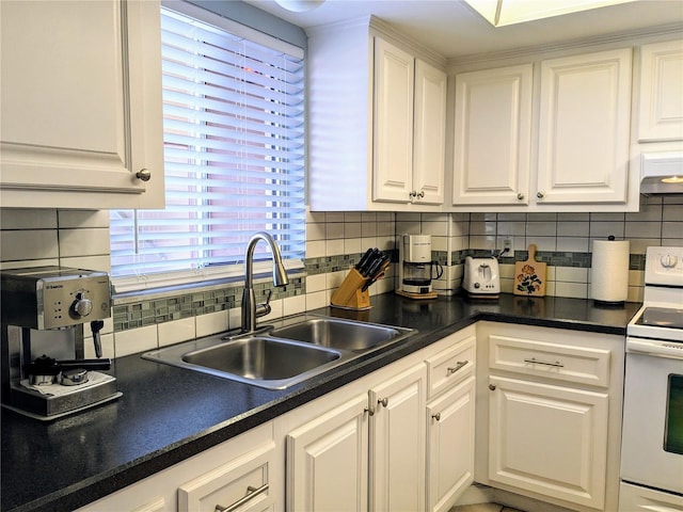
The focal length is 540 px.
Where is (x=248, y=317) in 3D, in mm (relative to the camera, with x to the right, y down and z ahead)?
(-337, 221, 1945)

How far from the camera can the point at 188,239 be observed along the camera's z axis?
194 cm

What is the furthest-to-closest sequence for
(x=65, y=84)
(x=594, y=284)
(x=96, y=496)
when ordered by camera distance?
1. (x=594, y=284)
2. (x=65, y=84)
3. (x=96, y=496)

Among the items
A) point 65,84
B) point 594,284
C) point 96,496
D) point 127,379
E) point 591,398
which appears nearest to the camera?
point 96,496

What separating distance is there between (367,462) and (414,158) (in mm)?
1400

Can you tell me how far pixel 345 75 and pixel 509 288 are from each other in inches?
58.3

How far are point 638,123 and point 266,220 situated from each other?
1.66m

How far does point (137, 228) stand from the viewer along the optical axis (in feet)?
5.60

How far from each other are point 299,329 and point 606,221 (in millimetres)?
1663

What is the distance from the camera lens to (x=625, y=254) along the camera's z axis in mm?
2559

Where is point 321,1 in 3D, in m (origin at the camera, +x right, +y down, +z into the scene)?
(-0.05, -0.71, 1.50)

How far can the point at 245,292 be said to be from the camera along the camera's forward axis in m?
1.93

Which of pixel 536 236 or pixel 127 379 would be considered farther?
pixel 536 236

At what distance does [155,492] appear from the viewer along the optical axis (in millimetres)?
1034

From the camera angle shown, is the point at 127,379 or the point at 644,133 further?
the point at 644,133

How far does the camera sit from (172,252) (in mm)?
1838

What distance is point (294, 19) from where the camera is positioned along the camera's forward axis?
7.20 ft

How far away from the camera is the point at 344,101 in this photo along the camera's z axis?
89.0 inches

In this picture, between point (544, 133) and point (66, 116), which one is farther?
point (544, 133)

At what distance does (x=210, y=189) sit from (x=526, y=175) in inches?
59.9

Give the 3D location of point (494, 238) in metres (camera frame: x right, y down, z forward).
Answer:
(0.85, -0.10, 2.99)

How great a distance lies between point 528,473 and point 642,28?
1974 mm

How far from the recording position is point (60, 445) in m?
1.04
